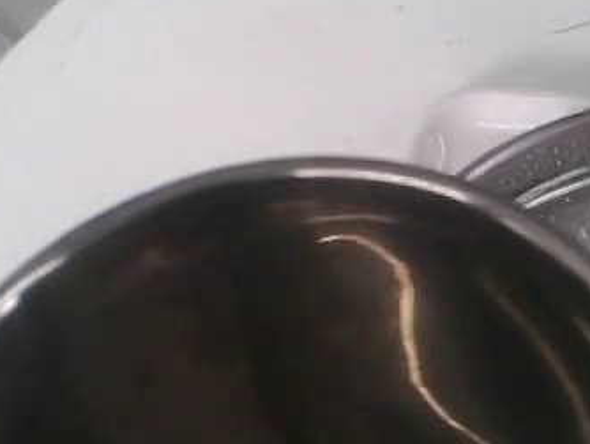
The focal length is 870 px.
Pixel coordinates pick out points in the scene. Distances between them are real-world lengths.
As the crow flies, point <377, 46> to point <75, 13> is 0.182 m.
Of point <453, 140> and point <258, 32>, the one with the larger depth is point <258, 32>.
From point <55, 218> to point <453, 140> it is 0.197 m.
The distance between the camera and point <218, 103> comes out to 0.418 m.
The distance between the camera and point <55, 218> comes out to 0.426 m.
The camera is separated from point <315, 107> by 0.398 m.
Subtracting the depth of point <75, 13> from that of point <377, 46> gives -0.081 m.
